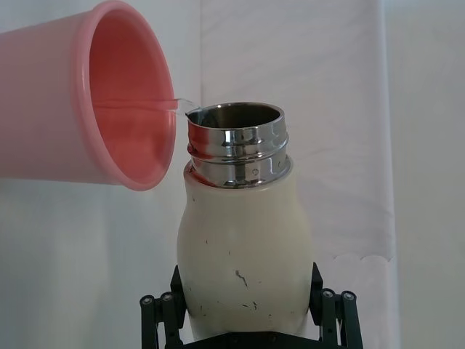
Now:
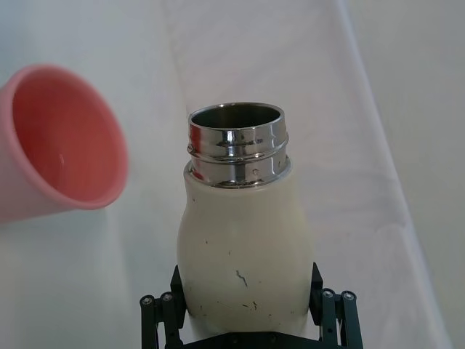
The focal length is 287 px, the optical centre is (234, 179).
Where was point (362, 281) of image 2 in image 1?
hidden
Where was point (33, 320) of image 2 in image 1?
[17, 292]
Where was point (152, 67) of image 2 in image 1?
[180, 38]
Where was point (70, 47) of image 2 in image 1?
out of view
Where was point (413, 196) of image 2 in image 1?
[399, 232]
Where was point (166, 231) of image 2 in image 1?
[161, 214]
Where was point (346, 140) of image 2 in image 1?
[355, 164]
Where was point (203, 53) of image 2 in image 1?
[233, 38]
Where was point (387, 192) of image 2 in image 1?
[381, 224]
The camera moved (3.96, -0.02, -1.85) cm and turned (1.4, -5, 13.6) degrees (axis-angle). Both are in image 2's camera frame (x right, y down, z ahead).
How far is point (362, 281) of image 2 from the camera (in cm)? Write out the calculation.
Match in image 1: hidden, so can't triangulate
Depth by eye ≈ 41.9 cm
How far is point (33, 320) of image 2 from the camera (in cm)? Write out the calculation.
Match in image 1: (17, 292)
Lens distortion: small
With the camera's turn undone = (17, 292) rotated by (-1.4, 5, -13.6) degrees = (83, 337)
Parallax in x = 83 - 33 = 50 px
Pixels from centre = 83 - 234 = -151 px
Depth = (focal length × move right - pixels from centre × move ahead) / parallax = (287 × 3.96 - (-151) × (-1.85)) / 50 = (1136.52 - 279.35) / 50 = 857.17 / 50 = 17.1 cm
